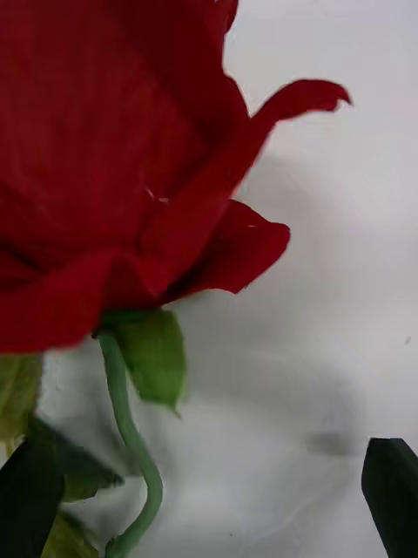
- the spot at (110, 392) observed depth: 10.4 cm
- estimated depth of the spot at (188, 296): 10.6 cm
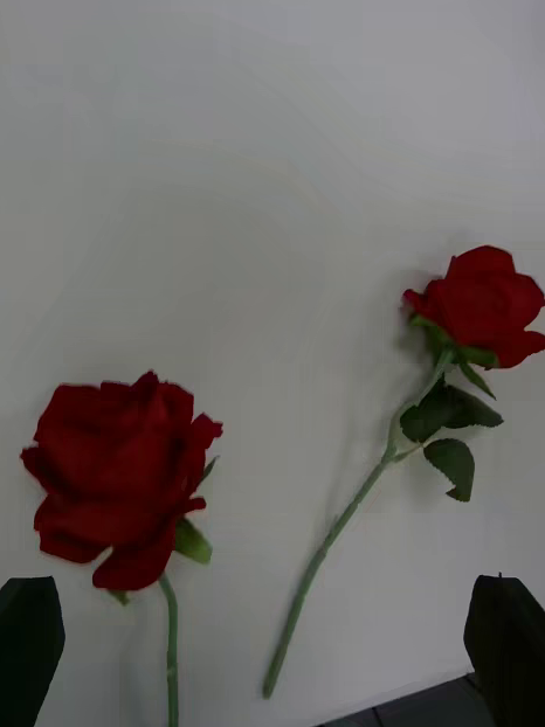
- the spot at (325, 179) observed depth: 28.9 cm
- estimated depth of the spot at (387, 71): 31.0 cm
